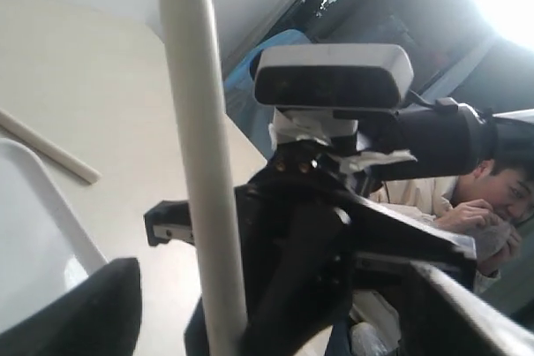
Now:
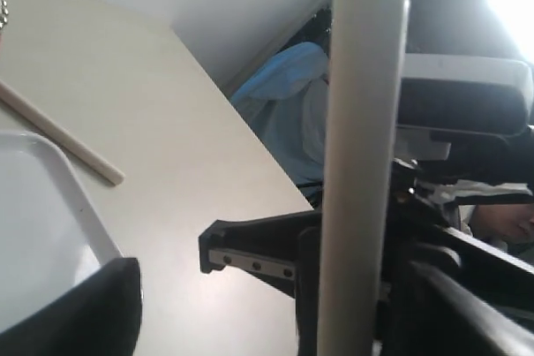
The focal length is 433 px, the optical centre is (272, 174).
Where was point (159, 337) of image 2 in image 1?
hidden
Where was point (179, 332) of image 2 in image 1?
[157, 317]
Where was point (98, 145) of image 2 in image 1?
[73, 147]
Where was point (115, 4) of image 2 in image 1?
[88, 7]
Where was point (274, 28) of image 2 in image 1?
[253, 19]
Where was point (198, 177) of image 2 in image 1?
[176, 171]
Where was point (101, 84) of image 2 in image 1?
[75, 87]
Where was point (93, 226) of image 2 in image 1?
[69, 224]
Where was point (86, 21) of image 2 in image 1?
[59, 26]
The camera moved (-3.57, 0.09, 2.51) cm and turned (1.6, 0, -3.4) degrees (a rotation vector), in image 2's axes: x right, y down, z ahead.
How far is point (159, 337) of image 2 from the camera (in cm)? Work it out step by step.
Match in image 1: hidden, so can't triangulate
Estimated depth ≈ 37.1 cm
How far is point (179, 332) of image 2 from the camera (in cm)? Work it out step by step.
Match in image 1: (157, 317)
Lens distortion: small
Without the rotation = (157, 317) rotated by (-1.6, 0, 3.4) degrees = (147, 323)
Parallax in x = 147 − 179 = -32 px
Pixels from centre = 147 − 272 = -125 px
Depth = (focal length × move right − pixels from centre × move ahead) ÷ parallax = (433 × (-3.57) − (-125) × 2.51) ÷ (-32) = (-1545.81 − (-313.75)) ÷ (-32) = -1232.06 ÷ (-32) = 38.5 cm
